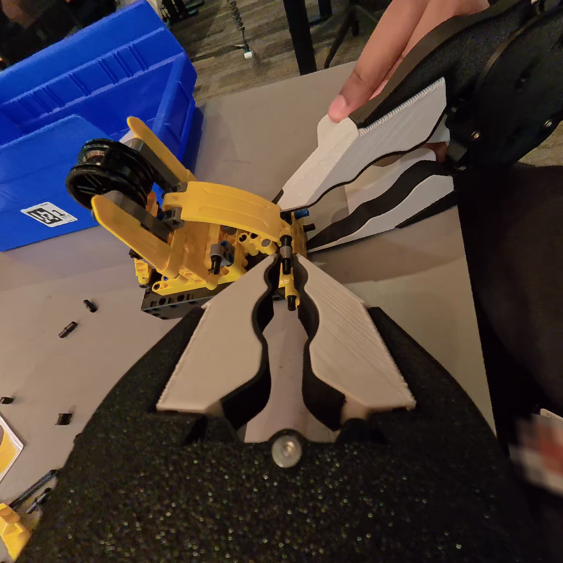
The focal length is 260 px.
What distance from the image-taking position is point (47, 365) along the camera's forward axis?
233 mm

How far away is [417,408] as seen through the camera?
0.063m

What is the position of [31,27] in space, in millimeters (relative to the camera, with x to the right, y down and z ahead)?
(-1212, -1238, 1336)

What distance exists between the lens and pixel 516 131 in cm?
13.8

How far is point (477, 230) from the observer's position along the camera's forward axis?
0.280m

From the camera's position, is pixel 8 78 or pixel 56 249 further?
pixel 8 78

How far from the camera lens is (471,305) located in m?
0.148

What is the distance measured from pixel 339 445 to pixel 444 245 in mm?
160

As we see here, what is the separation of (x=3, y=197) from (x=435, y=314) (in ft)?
1.256

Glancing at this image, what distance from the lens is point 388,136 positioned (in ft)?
0.419

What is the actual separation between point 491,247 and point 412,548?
31.5cm

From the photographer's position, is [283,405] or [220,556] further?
[283,405]

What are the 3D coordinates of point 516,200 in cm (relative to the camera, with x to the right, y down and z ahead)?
(24.5, -8.4, 26.6)

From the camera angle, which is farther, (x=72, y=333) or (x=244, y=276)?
(x=72, y=333)

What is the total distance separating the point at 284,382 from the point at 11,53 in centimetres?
206.7

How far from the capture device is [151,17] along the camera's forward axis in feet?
0.974

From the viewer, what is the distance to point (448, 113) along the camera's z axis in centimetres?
13.4
